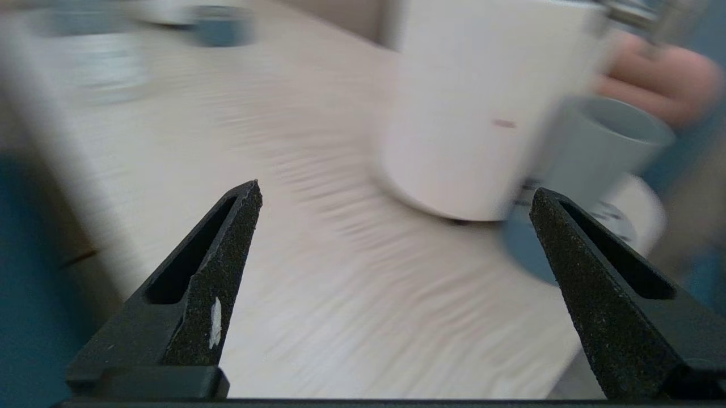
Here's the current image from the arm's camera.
### The surface at 68,144: more than 700 millimetres from the lens or not? (Y/N)
N

### How far away from the viewer does the surface at 333,290 sit?
348 millimetres

### Find any cup and give the pixel. If something is missing from the image, reply "skip".
595,147

